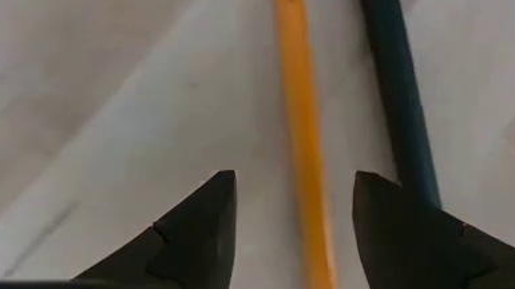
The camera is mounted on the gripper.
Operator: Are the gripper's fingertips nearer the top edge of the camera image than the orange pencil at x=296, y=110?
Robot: no
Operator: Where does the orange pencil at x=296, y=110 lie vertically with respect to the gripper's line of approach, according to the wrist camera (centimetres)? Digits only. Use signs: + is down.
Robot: -1.7
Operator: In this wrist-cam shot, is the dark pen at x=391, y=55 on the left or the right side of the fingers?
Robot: right
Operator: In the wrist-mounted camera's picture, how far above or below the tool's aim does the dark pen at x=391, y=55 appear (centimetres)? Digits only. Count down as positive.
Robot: -3.1
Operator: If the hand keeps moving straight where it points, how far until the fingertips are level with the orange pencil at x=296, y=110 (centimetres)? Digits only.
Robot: 1.4
